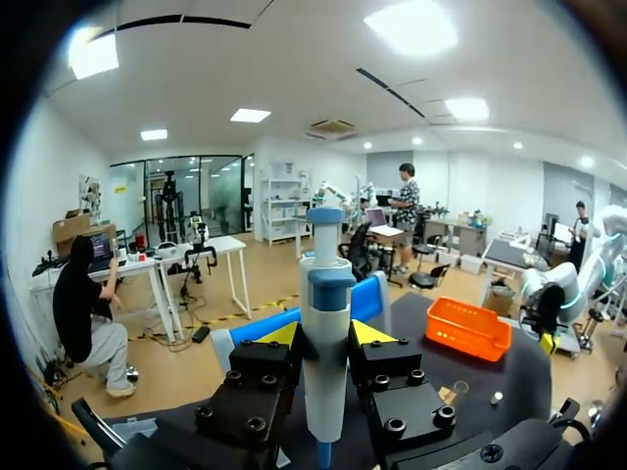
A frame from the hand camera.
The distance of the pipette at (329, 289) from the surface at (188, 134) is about 503 centimetres.
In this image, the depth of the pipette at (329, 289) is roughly 9 centimetres.
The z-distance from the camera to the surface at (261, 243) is 462 centimetres.
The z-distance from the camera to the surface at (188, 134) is 335 centimetres.
